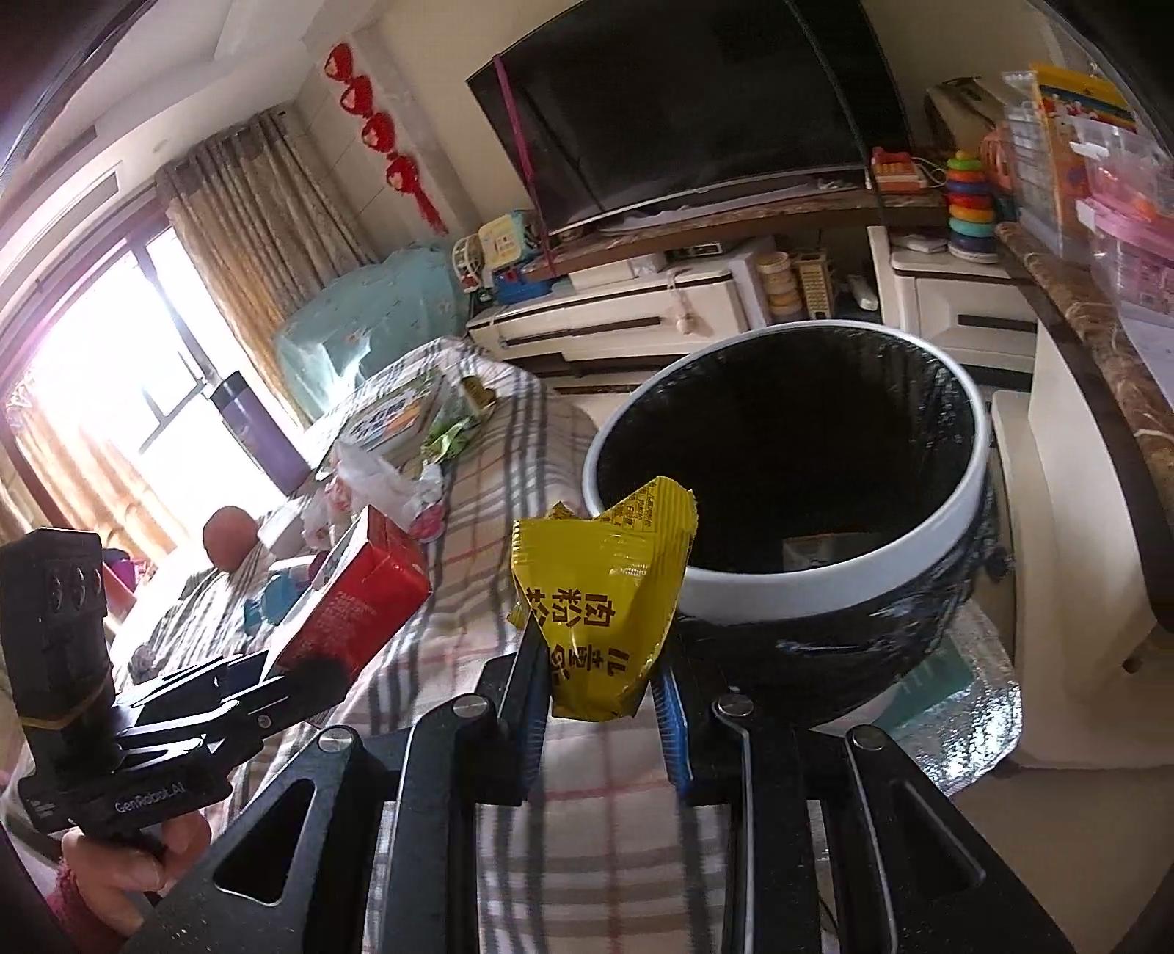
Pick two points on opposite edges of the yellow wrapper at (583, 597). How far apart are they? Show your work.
Actual span ≈ 3.7 cm
Edge pixels: (521, 596), (675, 600)
Span in the image = √((675 − 521)² + (600 − 596)²) = 154 px
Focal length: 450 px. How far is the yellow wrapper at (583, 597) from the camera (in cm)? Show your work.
Distance = focal length × actual span ÷ span in the image = 450 × 3.7 ÷ 154 = 10.8 cm
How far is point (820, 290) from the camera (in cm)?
93.7
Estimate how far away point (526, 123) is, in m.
1.053
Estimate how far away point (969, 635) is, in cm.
31.8
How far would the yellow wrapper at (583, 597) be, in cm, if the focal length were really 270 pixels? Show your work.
Distance = focal length × actual span ÷ span in the image = 270 × 3.7 ÷ 154 = 6.5 cm
